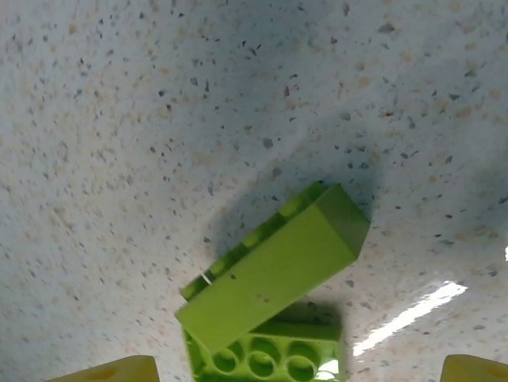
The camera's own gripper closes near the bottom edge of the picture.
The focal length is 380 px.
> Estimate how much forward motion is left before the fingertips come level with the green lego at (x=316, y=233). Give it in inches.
About 0.9 in
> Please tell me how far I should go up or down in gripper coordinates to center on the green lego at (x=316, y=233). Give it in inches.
1.1 in up
